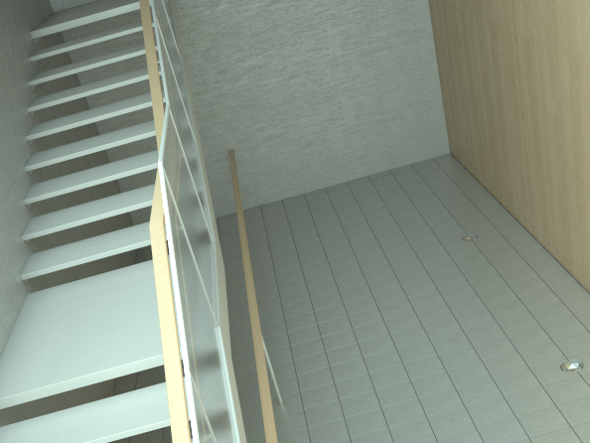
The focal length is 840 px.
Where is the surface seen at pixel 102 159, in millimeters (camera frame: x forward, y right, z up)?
(12111, -2543, 748)

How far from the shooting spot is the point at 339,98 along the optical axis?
1264cm

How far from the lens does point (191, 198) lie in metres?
6.04

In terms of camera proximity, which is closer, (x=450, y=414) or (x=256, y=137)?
(x=450, y=414)

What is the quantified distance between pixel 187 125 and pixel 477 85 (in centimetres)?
440

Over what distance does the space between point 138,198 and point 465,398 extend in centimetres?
319

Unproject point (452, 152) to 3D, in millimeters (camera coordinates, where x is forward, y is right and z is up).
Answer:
(12839, 2263, 937)

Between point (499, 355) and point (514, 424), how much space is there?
111cm

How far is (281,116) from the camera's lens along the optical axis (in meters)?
12.6

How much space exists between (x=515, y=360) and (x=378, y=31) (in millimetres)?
6395

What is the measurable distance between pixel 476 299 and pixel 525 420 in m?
2.26

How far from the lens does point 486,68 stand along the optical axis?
10125 mm

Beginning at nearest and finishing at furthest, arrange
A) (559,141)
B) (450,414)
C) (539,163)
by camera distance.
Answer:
(450,414)
(559,141)
(539,163)

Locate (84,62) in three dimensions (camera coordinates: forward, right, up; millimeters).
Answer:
(9670, -2143, 1534)

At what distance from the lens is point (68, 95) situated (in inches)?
355

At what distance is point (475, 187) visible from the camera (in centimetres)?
1141

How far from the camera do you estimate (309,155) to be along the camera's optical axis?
12827 millimetres

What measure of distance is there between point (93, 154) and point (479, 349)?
615 centimetres

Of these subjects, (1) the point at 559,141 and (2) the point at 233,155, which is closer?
(1) the point at 559,141

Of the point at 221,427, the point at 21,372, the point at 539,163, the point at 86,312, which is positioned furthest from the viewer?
the point at 539,163

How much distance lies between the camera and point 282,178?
42.3 ft

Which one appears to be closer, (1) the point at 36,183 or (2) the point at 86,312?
(2) the point at 86,312

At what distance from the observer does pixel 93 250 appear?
7.01 m
